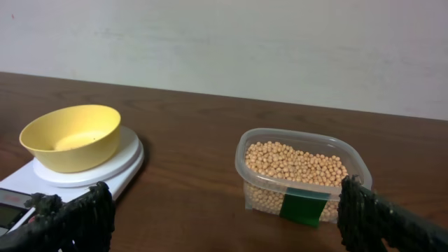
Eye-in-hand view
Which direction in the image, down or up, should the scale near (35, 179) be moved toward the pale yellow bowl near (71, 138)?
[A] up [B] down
A
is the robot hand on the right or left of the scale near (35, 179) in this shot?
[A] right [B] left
A
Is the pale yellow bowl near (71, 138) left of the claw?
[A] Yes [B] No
A
